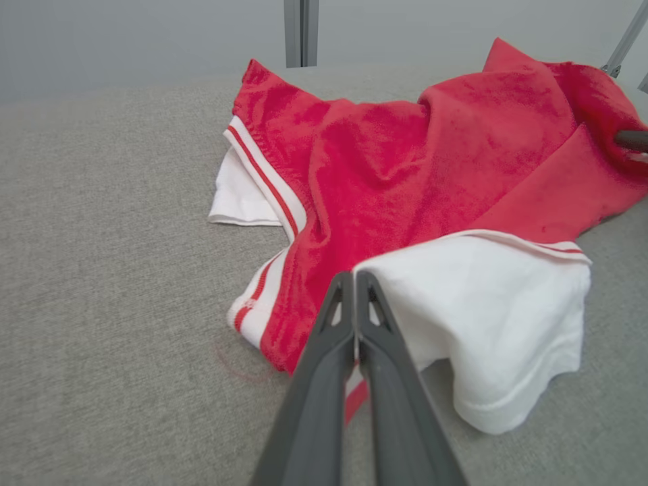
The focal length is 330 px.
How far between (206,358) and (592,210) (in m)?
0.25

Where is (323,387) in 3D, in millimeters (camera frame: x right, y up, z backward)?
(0, -29, -65)

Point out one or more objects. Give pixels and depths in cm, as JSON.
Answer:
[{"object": "white sleeve", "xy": [505, 317], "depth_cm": 12.2}]

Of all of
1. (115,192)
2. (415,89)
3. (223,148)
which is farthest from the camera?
(415,89)

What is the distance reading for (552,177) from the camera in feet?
0.71

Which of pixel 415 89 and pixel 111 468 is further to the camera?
pixel 415 89

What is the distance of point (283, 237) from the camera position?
7.18 inches

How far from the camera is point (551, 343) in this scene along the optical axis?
0.13 m

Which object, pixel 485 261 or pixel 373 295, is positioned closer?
pixel 373 295

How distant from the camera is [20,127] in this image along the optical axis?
256 millimetres

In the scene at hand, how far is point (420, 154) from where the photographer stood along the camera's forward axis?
0.20m

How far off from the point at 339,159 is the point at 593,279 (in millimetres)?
167

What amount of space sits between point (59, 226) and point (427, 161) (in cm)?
20.3

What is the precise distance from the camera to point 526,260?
0.14 m

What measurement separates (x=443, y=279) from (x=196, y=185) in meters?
0.16

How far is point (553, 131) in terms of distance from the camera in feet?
0.83

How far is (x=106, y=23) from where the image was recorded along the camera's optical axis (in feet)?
1.71

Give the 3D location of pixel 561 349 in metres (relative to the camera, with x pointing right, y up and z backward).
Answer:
(0.105, -0.047, -0.132)
